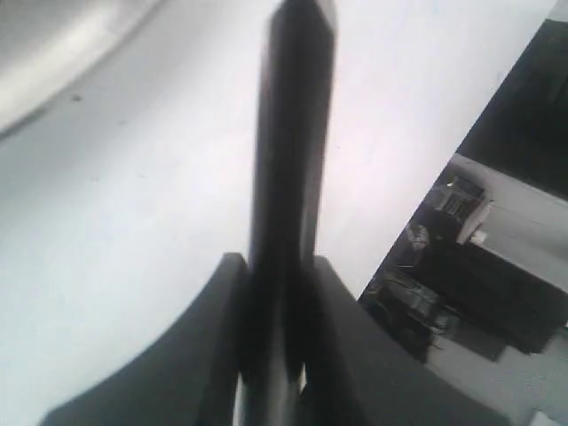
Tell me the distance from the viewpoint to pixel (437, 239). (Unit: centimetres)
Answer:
273 centimetres
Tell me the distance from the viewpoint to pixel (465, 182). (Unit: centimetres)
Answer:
262 centimetres
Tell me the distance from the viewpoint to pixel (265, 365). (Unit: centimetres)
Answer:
11 centimetres
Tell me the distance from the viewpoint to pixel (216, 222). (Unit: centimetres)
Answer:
22 centimetres
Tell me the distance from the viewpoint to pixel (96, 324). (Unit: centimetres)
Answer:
18 centimetres
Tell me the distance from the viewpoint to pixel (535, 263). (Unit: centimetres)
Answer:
254 centimetres
